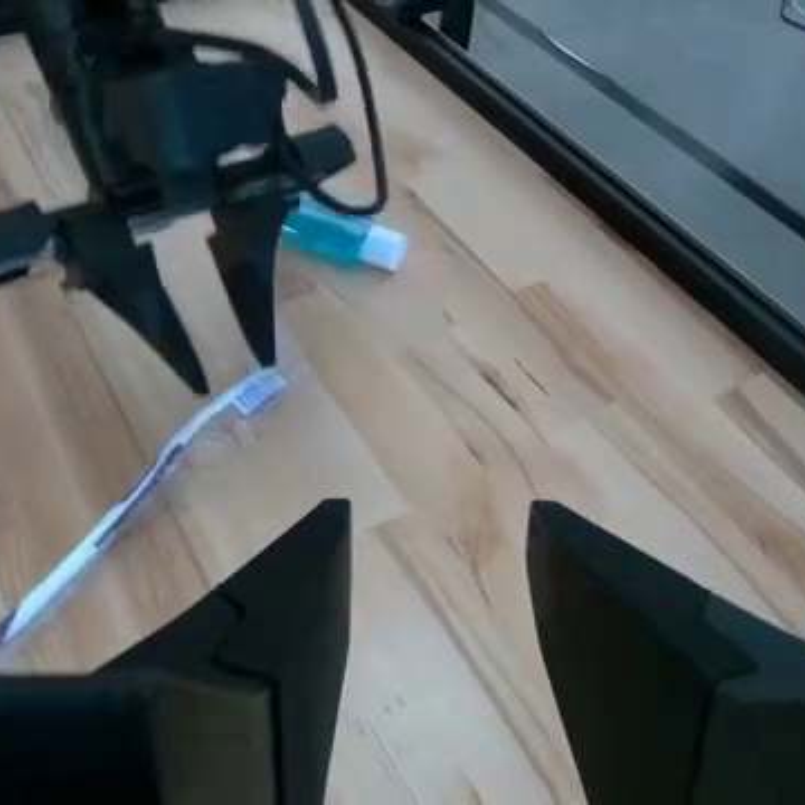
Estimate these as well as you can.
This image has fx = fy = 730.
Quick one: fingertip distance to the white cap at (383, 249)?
About 13.3 inches.
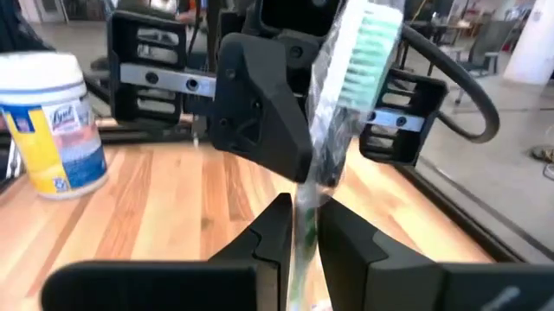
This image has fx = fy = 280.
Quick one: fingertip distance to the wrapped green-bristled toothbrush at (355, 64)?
About 2.1 inches.
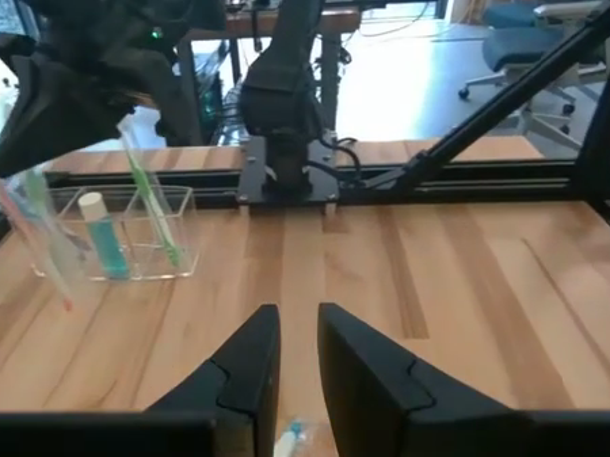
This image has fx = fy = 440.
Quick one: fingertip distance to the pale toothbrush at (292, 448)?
About 9.3 inches.
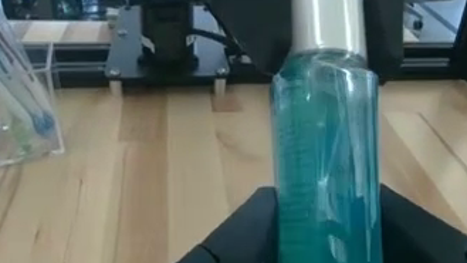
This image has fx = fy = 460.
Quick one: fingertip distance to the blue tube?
About 0.8 inches.
